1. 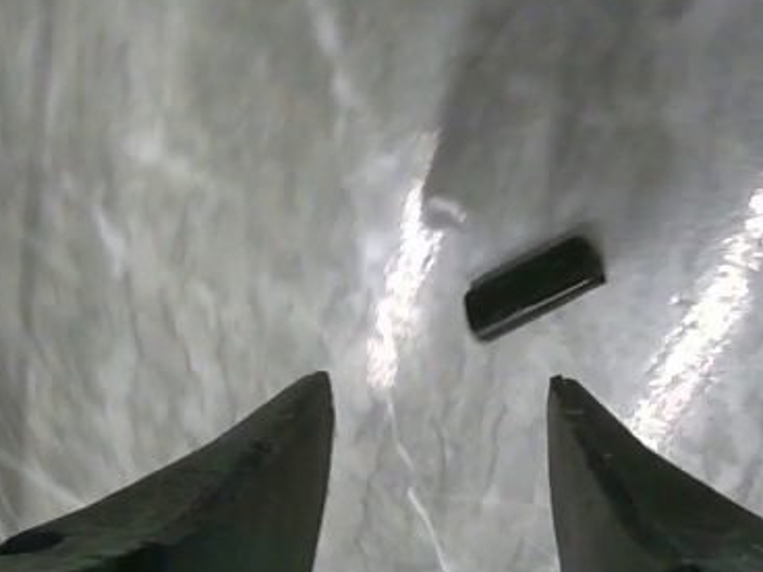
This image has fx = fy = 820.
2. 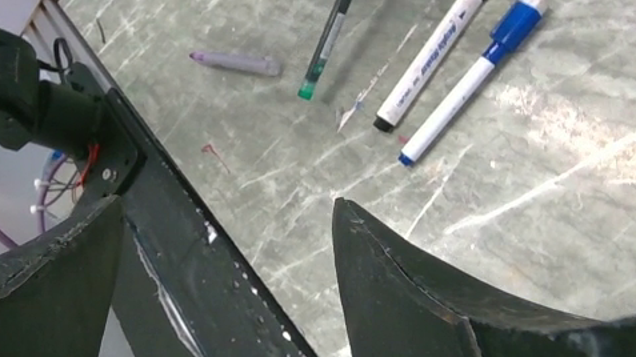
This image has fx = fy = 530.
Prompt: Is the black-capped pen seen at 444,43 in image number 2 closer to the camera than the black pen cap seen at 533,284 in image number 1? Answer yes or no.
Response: no

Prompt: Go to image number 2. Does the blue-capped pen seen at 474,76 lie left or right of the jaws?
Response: right

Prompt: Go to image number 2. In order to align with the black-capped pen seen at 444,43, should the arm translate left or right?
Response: right

